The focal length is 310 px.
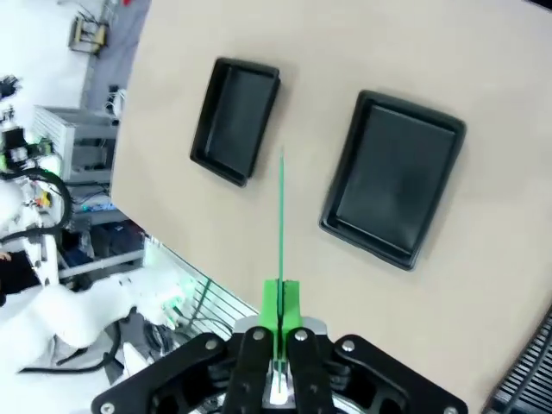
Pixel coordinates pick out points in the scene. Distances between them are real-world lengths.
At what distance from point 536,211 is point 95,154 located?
2.501m

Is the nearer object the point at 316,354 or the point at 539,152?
the point at 316,354

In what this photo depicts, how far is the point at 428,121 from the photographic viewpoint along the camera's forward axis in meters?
0.333

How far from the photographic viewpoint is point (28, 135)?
5.751 ft

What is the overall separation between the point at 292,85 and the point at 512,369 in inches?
20.46

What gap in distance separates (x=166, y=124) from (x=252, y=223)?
296 mm

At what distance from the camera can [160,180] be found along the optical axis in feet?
2.079

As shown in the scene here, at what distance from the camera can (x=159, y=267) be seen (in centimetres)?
83.6

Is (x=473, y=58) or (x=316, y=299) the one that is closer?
(x=473, y=58)

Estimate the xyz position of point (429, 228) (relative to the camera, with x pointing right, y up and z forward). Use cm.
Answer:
(18.1, -1.7, 33.3)

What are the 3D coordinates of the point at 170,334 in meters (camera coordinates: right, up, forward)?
(-0.329, -0.372, 0.872)

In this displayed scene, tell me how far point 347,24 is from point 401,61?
10.1cm

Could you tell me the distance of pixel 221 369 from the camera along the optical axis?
0.096 meters

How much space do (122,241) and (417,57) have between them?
2494 millimetres

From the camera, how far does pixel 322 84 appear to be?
414mm

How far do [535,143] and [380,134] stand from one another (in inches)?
8.14

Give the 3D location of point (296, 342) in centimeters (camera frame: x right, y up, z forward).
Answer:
(0.7, -4.5, 10.1)

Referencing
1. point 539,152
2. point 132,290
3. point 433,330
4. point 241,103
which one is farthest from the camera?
point 132,290

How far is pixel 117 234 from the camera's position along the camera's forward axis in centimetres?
232.5

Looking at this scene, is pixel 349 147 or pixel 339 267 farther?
pixel 339 267

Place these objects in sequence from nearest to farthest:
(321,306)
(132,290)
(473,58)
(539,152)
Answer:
(539,152) < (473,58) < (321,306) < (132,290)

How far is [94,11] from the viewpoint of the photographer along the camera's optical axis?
7.593ft

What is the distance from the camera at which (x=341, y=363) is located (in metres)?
0.094
